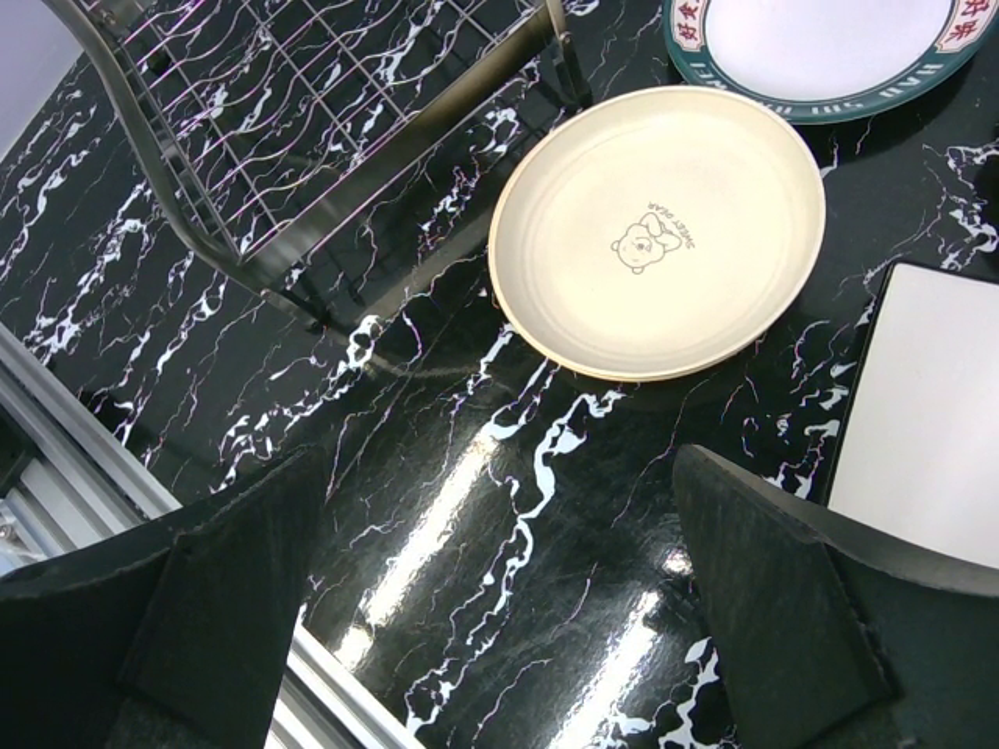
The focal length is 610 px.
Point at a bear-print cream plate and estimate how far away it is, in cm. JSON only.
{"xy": [657, 227], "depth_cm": 39.0}
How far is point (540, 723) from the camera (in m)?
0.346
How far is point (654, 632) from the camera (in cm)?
34.1
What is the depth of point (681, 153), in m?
0.396
